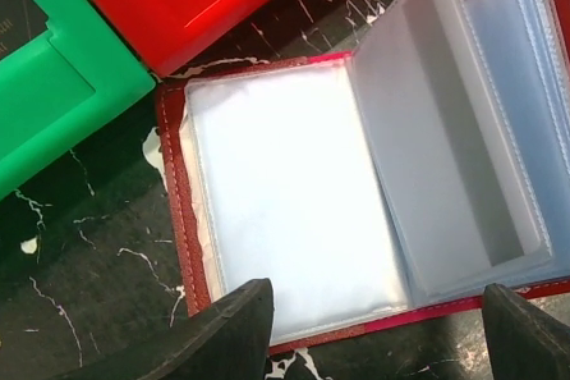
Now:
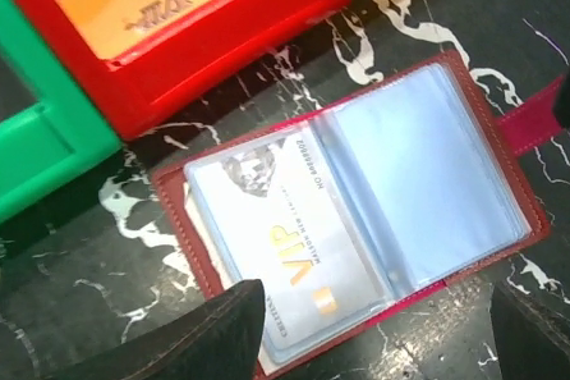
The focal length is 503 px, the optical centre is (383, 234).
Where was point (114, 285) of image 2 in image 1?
[160, 255]
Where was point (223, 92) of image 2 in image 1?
[280, 18]
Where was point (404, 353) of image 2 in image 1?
hidden
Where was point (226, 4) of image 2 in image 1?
out of view
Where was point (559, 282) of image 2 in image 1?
out of view
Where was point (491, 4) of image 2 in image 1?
out of view
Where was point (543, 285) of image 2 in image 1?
out of view
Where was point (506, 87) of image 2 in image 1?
out of view
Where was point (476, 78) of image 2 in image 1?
out of view
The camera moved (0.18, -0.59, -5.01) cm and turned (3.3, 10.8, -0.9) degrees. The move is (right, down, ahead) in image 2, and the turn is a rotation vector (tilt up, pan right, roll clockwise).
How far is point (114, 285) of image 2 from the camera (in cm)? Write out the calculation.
Same point in image 1: (160, 255)
Lens distortion: small
Without the rotation = (160, 255) rotated by (-3.3, -10.8, 0.9) degrees = (33, 283)
Shift in x = 33 - 114 = -81 px
Pixels from centre = 33 - 383 = -350 px
Depth = (focal length × move right - pixels from centre × move ahead) / shift = (503 × 0.18 - (-350) × (-5.01)) / (-81) = (90.54 - 1753.5) / (-81) = -1662.96 / (-81) = 20.5 cm
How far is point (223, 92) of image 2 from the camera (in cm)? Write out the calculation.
Same point in image 1: (280, 18)
Lens distortion: small
Without the rotation = (280, 18) rotated by (-3.3, -10.8, 0.9) degrees = (183, 38)
Shift in y = 38 - 92 = -54 px
Pixels from centre = 38 - 234 = -196 px
Depth = (focal length × move down - pixels from centre × move ahead) / shift = (503 × (-0.59) - (-196) × (-5.01)) / (-54) = (-296.77 - 981.96) / (-54) = -1278.73 / (-54) = 23.7 cm
